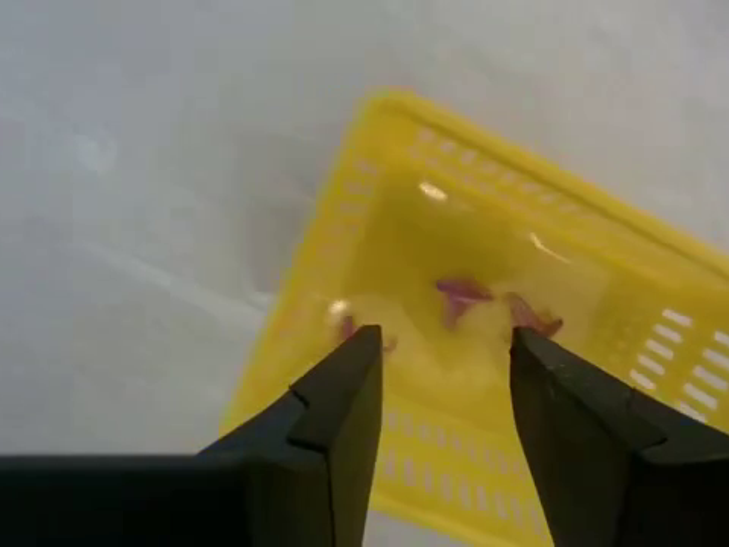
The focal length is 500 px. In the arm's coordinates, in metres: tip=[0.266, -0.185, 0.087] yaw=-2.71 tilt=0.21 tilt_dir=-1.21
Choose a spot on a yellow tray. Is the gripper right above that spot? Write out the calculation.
Yellow tray: at (383, 274)
Where the gripper would land: (432, 285)
Error right in the image ≈ -0.020 m
Error up in the image ≈ 0.005 m
Image right, in the arm's axes = (cos(yaw), sin(yaw)) = (cos(-2.71), sin(-2.71)) = (-0.908, -0.418)
Image up, in the arm's axes = (-sin(yaw), cos(yaw)) = (0.418, -0.908)
Move = error right · image right + error up · image up = -0.020 · (-0.908, -0.418) + 0.005 · (0.418, -0.908) = (0.020, 0.004) m
New position = tip + move = (0.266, -0.185) + (0.020, 0.004) = (0.286, -0.181) m
Length of the move = √(0.020² + 0.004²) = 0.02040 m
Lined up (within 0.02 m)? 0.02040 ≥ 0.02, so no
